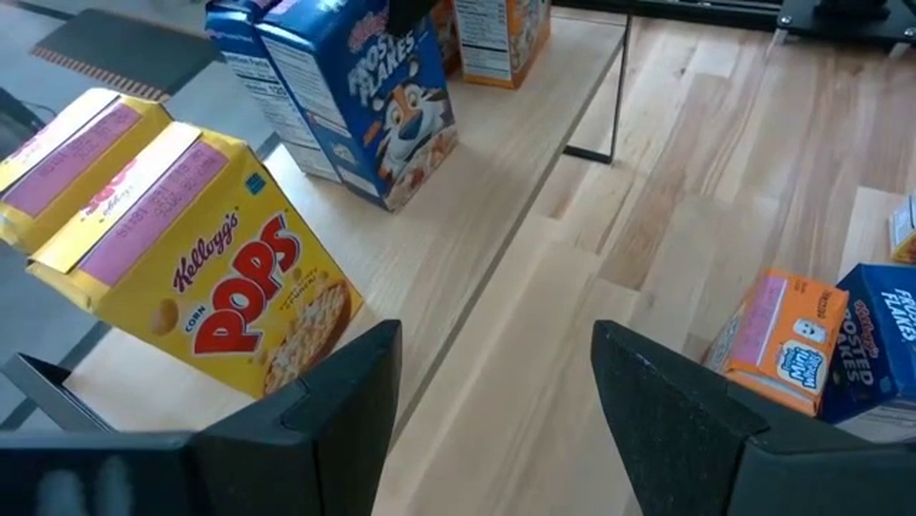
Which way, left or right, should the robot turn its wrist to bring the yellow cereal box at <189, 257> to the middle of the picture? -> left
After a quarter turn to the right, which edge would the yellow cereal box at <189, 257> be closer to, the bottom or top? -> top
